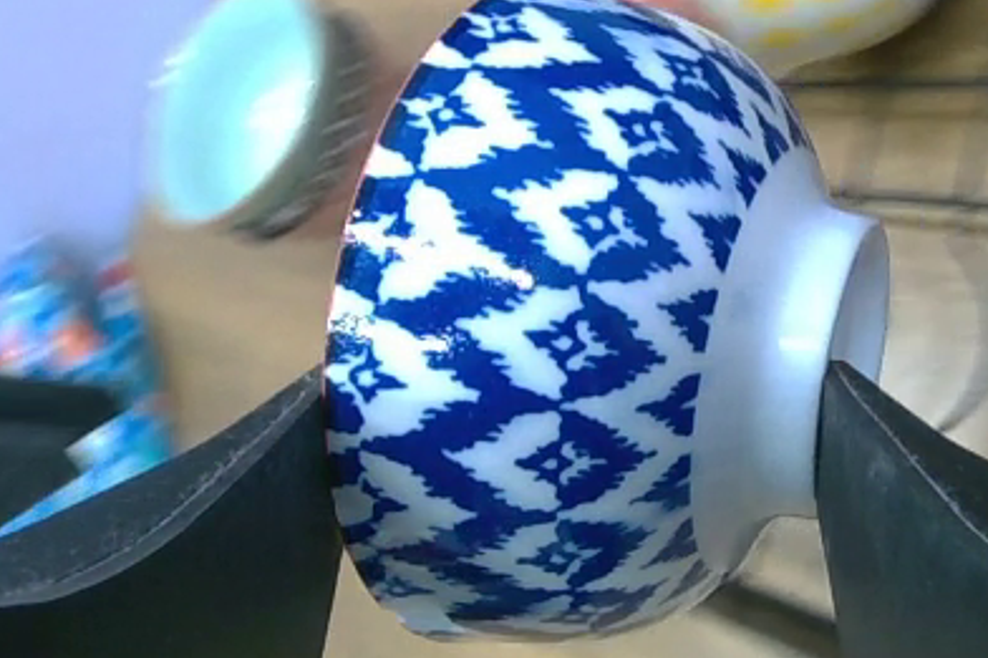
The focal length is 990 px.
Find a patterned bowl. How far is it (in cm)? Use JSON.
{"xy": [603, 276], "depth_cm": 11.9}
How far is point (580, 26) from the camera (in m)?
0.13
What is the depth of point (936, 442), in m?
0.11
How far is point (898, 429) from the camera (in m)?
0.11
